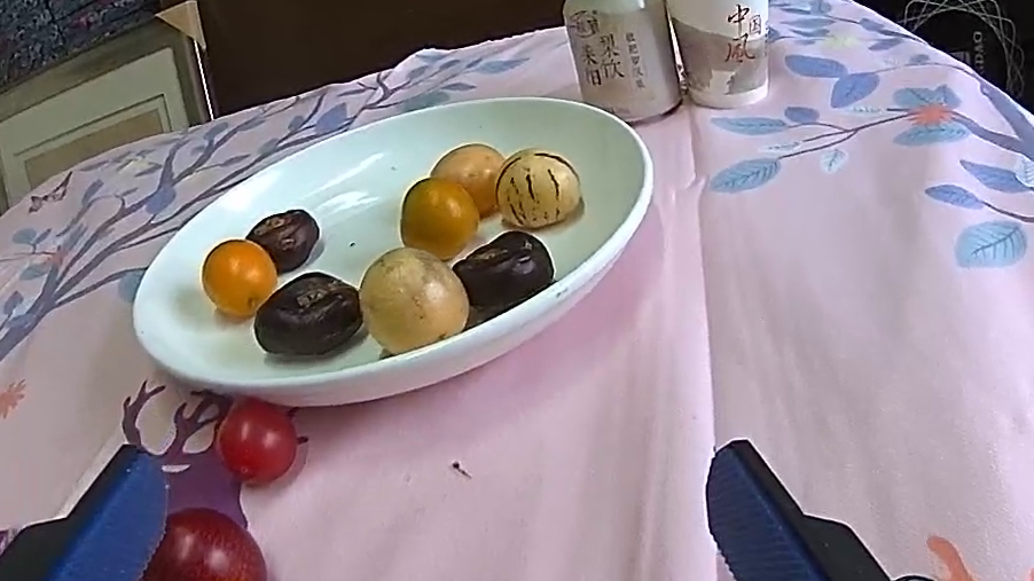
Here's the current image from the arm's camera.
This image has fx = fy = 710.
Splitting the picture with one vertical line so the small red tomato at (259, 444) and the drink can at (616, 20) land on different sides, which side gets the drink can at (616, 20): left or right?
right

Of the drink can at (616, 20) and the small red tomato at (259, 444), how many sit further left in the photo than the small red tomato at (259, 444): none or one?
none

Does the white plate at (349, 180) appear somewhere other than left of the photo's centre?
no

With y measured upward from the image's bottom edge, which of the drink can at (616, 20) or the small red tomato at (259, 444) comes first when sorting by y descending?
the drink can

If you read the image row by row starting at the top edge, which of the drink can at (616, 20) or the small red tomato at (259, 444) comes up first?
the drink can

